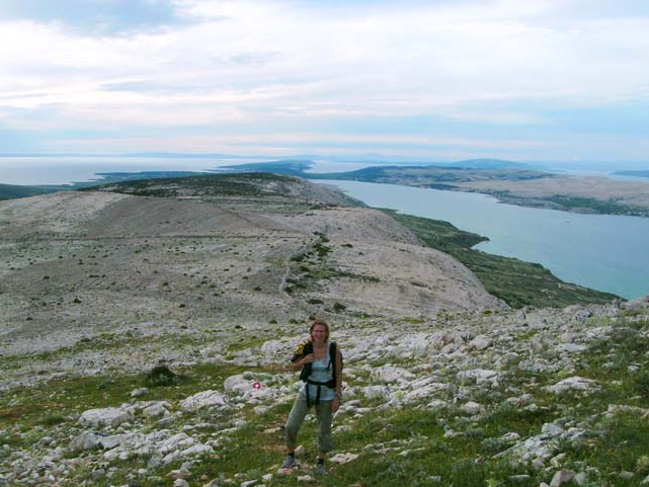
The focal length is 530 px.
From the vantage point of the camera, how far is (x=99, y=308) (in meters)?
38.0

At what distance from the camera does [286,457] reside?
413 inches

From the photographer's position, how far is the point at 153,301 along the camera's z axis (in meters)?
40.1

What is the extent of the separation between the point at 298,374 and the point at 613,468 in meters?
11.6

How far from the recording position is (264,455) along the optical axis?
1085 centimetres

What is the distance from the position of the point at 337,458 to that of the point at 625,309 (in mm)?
14825

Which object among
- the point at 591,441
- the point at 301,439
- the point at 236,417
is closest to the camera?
the point at 591,441

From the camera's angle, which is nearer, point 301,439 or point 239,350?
point 301,439

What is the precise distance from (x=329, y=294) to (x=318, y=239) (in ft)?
70.6

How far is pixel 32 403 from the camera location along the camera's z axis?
17564mm

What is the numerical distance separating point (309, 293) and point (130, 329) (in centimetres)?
1534

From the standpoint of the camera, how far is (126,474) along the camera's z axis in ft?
34.2

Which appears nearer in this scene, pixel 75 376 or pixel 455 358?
pixel 455 358

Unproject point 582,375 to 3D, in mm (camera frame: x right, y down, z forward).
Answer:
(6103, 3117, 12453)

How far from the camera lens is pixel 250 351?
23.3 metres

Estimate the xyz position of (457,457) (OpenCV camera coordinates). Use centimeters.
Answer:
(230, 370, 909)

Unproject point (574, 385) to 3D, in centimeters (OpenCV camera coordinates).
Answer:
(550, 312, 1159)

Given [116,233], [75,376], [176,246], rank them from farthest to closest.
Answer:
[116,233]
[176,246]
[75,376]

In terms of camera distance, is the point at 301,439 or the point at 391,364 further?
the point at 391,364

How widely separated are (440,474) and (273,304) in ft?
101

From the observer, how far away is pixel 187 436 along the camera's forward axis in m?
12.4

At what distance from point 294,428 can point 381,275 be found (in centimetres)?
4208

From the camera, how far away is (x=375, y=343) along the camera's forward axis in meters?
21.4
